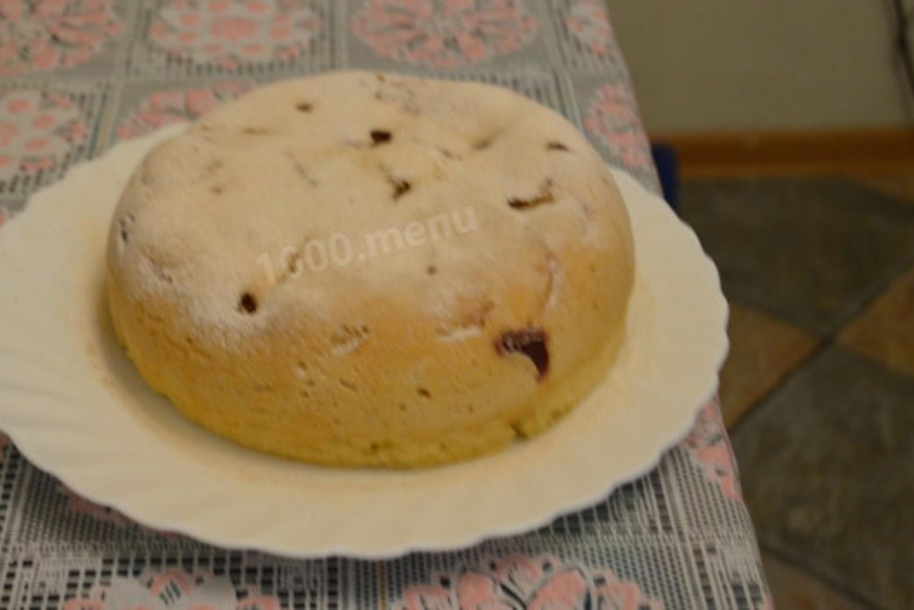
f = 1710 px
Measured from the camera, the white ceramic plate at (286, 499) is 69.0 cm away.
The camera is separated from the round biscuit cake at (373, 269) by 70.3 cm.
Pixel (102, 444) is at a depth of 70.7 cm.
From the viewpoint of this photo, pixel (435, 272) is 70.2 cm away.
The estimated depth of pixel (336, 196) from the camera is 73.5 cm.
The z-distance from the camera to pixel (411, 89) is 82.4 cm.
